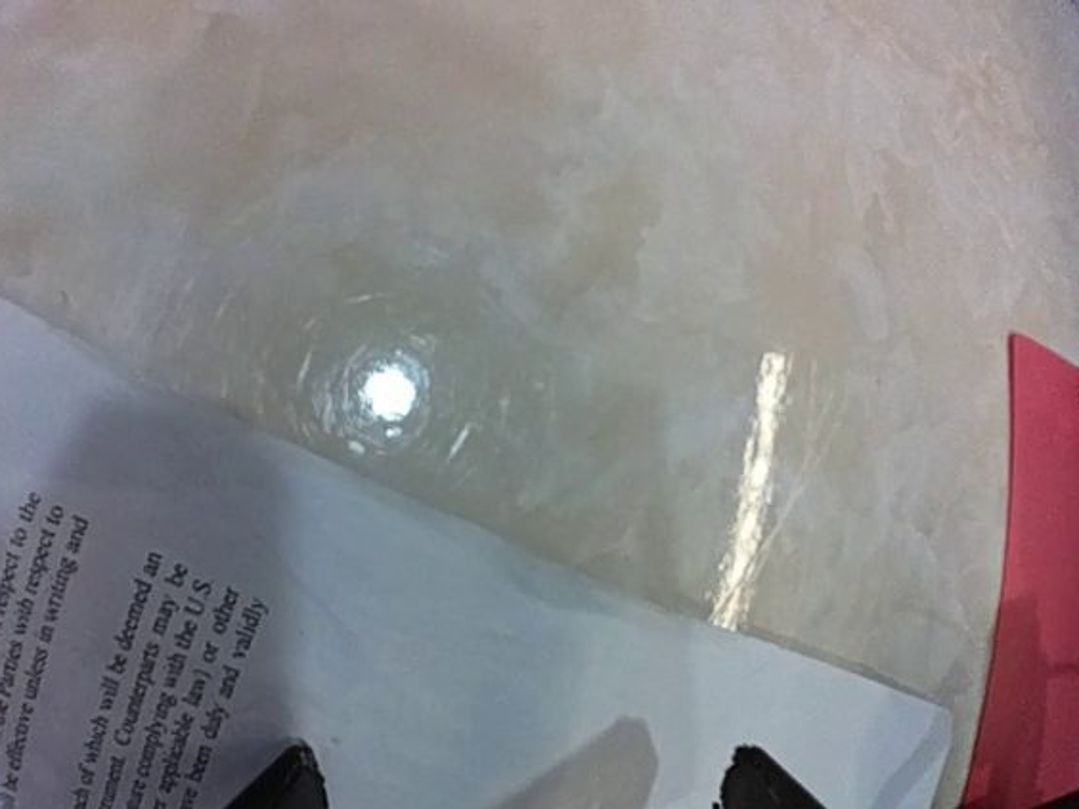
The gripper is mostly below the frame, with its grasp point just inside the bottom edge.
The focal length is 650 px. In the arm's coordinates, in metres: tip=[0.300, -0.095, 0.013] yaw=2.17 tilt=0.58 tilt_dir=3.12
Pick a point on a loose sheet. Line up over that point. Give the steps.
Loose sheet: pixel (414, 691)
Going straight down, the gripper lands at: (496, 754)
Error right in the picture ~ -0.014 m
Error up in the picture ~ 0.013 m
Picture right, in the arm's axes = (cos(yaw), sin(yaw)) = (cos(2.17), sin(2.17)) = (-0.564, 0.826)
Picture up, in the arm's axes = (-sin(yaw), cos(yaw)) = (-0.826, -0.564)
Move = error right * picture right + error up * picture up = -0.014 * (-0.564, 0.826) + 0.013 * (-0.826, -0.564) = (-0.003, -0.019) m
Goal = tip + move = (0.300, -0.095) + (-0.003, -0.019) = (0.297, -0.114) m
Distance to move = sqrt((-0.003)**2 + (-0.019)**2) = 0.019 m
Lined up before moving (within 0.02 m)? 0.019 < 0.02, so yes
